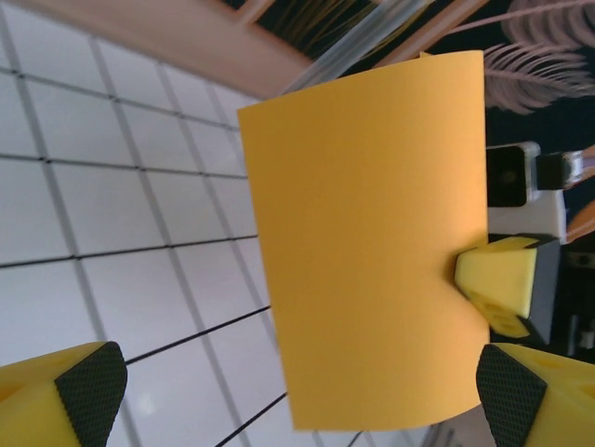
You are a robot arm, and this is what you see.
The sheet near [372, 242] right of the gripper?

Yes

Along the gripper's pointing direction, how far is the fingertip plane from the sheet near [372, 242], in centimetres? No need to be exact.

9 centimetres

